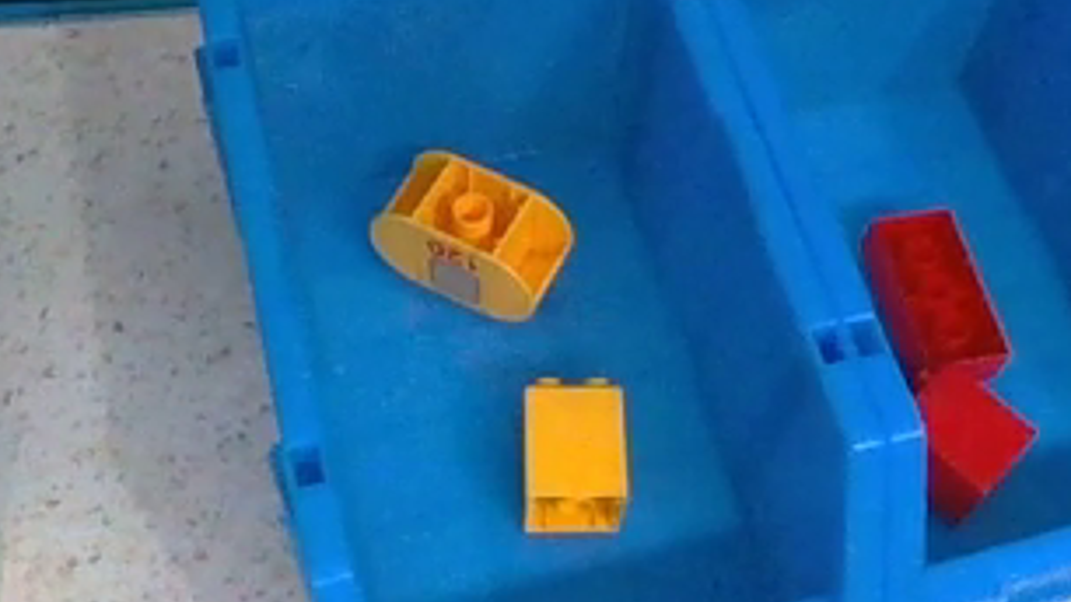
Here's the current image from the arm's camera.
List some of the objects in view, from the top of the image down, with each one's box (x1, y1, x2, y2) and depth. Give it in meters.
- yellow toy brick: [371, 150, 574, 322]; 0.462 m
- red toy brick: [864, 210, 1012, 388]; 0.488 m
- red toy brick: [917, 374, 1036, 522]; 0.454 m
- yellow toy brick: [525, 382, 630, 536]; 0.437 m

